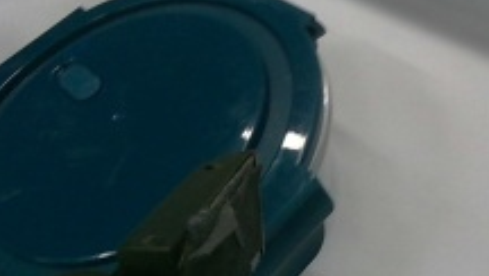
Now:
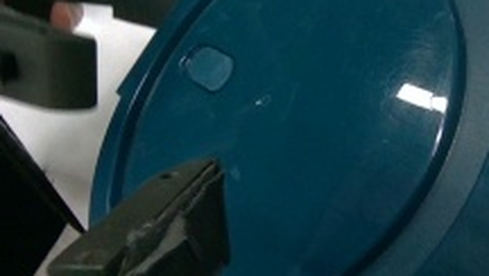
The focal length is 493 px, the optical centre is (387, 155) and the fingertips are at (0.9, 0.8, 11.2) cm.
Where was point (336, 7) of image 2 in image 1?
[192, 67]
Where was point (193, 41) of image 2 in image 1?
[69, 57]
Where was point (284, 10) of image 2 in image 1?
[152, 56]
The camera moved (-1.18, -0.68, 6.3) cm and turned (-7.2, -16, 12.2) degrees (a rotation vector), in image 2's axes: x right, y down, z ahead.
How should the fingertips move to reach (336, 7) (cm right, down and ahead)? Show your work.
Match in image 1: (192, 67)
Lens distortion: small
Corrected for the turn = (192, 67) rotated by (7.2, 16, -12.2) degrees = (316, 38)
Shift in y = 38 − 7 = 31 px
Pixels from centre = 38 − 155 = -117 px
Depth = (focal length × move down − pixels from centre × move ahead) / shift = (493 × (-0.68) − (-117) × 6.3) / 31 = (-335.24 − (-737.1)) / 31 = 401.86 / 31 = 13.0 cm
Right of the camera = (x − centre x) × depth / focal length = (336 − 387) × 13.0 / 493 = -1.3 cm
Down from the camera = (y − centre y) × depth / focal length = (7 − 155) × 13.0 / 493 = -3.9 cm
From the fingertips = (right, down, depth) − fingertips = (-1.3, -3.9, 13.0) − (0.9, 0.8, 11.2) = (-2.2, -4.7, 1.8) cm
Would the fingertips close on that exact spot? no
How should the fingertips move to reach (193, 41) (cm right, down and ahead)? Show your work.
Match in image 1: (69, 57)
Lens distortion: small, but the point shifts too little to triangulate reliably
Estimated depth ≈ 16.3 cm
Right of the camera = (x − centre x) × depth / focal length = (193 − 387) × 16.3 / 493 = -6.4 cm
Down from the camera = (y − centre y) × depth / focal length = (41 − 155) × 16.3 / 493 = -3.8 cm
From the fingertips = (right, down, depth) − fingertips = (-6.4, -3.8, 16.3) − (0.9, 0.8, 11.2) = (-7.3, -4.6, 5.1) cm
Would the fingertips close on that exact spot? no
